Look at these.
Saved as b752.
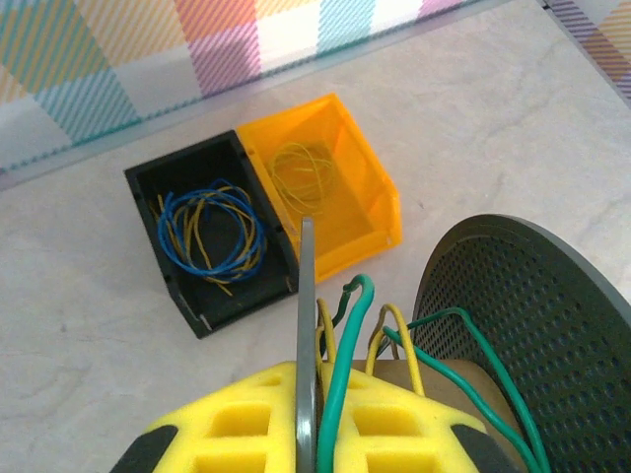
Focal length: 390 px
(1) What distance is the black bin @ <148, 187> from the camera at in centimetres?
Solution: 40.1
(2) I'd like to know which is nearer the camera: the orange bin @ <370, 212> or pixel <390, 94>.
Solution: orange bin @ <370, 212>
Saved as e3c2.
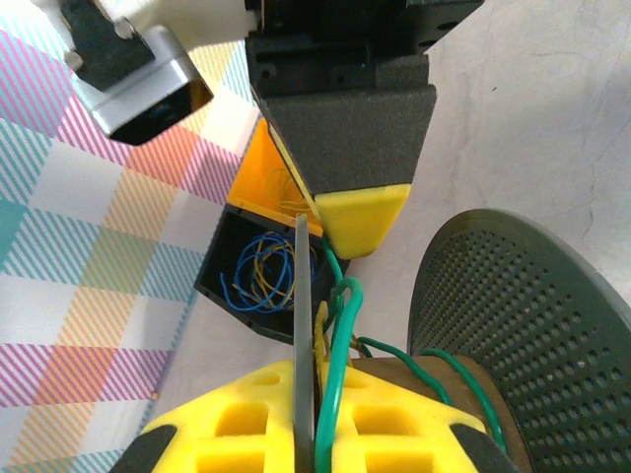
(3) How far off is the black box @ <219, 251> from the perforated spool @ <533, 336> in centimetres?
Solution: 44.4
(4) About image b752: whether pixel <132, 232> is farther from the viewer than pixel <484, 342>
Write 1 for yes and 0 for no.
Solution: 1
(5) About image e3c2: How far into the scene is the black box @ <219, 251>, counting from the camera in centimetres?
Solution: 50.9
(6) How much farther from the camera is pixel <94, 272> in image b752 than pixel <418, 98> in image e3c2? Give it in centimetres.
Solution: 29.9
